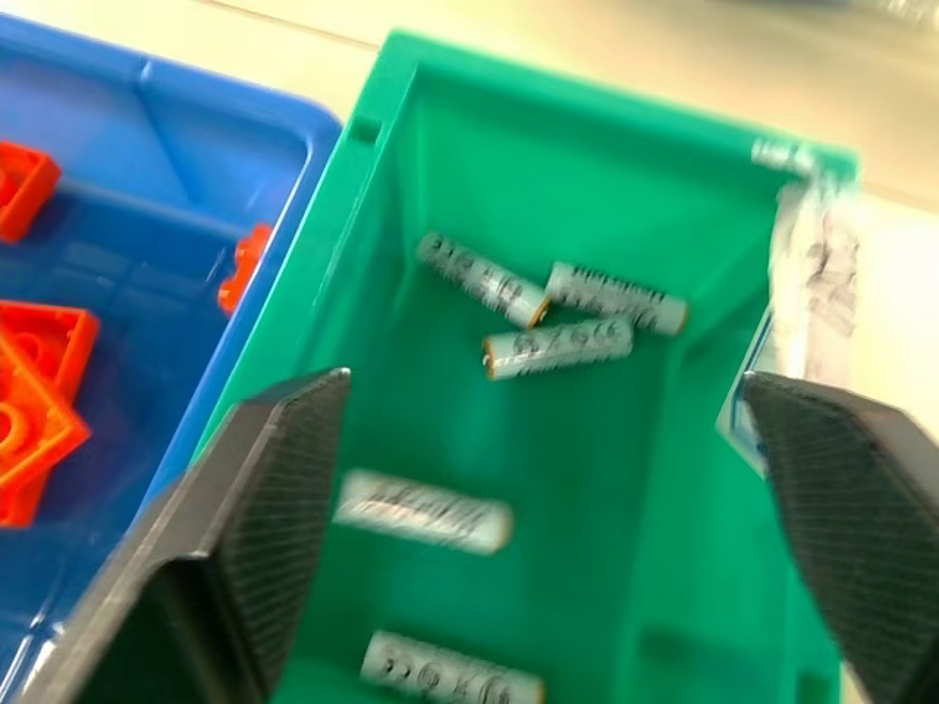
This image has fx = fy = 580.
(1) Relative to the camera, what is the 3D location of the battery? Give three values in centimetres along the axes x right, y down, z forward.
Solution: (1.5, -2.0, 20.2)
